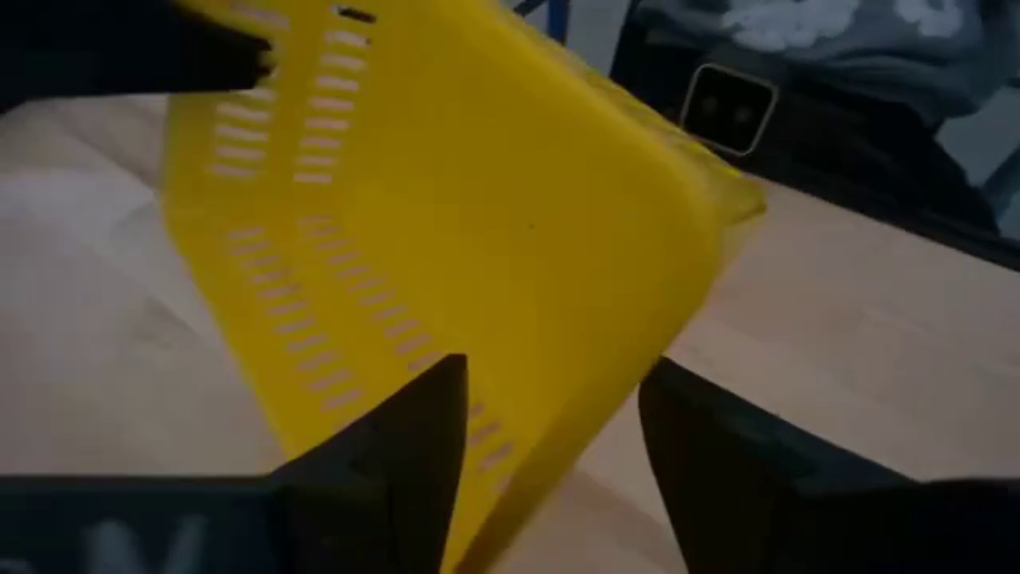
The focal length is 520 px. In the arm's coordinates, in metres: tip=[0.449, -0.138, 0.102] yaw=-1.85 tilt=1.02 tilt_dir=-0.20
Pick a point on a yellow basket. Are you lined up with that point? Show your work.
Yellow basket: pixel (373, 247)
Going straight down, the gripper lands at: (576, 520)
Offset right in the picture ~ -0.062 m
Offset up in the picture ~ 0.067 m
Picture right, in the arm's axes = (cos(yaw), sin(yaw)) = (cos(-1.85), sin(-1.85)) = (-0.276, -0.961)
Picture up, in the arm's axes = (-sin(yaw), cos(yaw)) = (0.961, -0.276)
Move = offset right * picture right + offset up * picture up = -0.062 * (-0.276, -0.961) + 0.067 * (0.961, -0.276) = (0.081, 0.041) m
New position = tip + move = (0.449, -0.138) + (0.081, 0.041) = (0.530, -0.097) m
Length of the move = sqrt(0.081**2 + 0.041**2) = 0.091 m
Lined up (within 0.02 m)? 0.091 >= 0.02, so no
